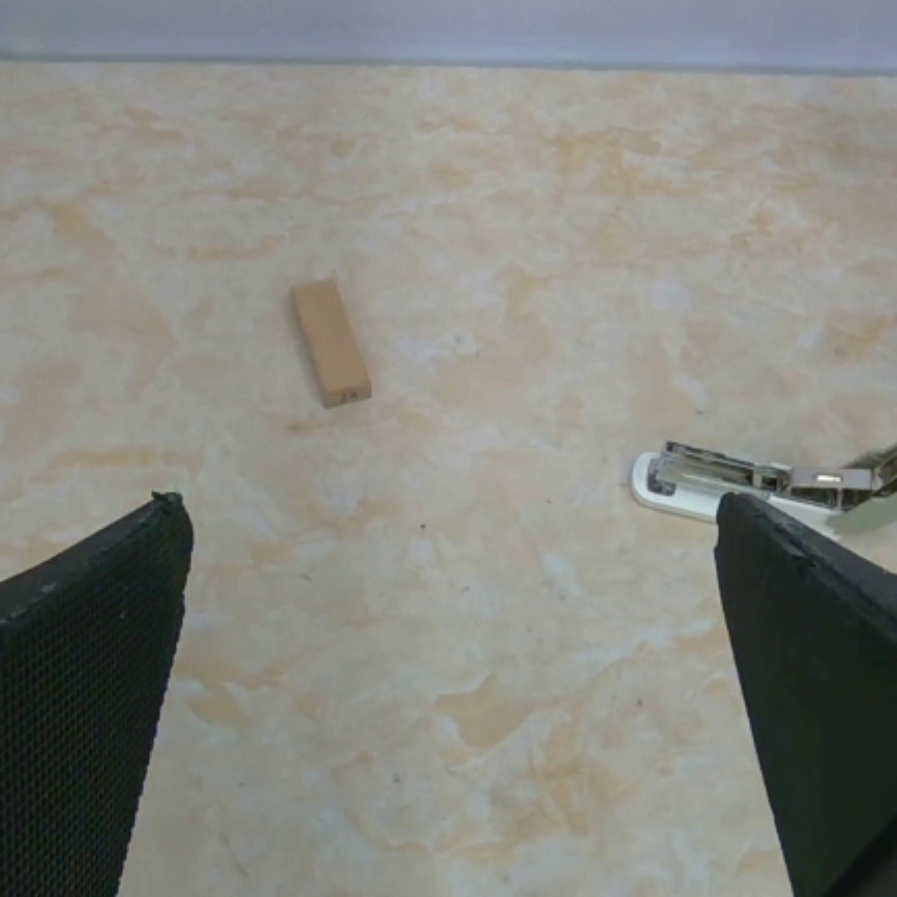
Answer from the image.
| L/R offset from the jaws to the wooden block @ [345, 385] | Left 5.7cm |
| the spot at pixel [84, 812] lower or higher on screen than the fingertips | Lower |
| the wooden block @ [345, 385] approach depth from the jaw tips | 22.4cm |
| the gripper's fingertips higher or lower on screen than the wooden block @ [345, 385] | Lower |
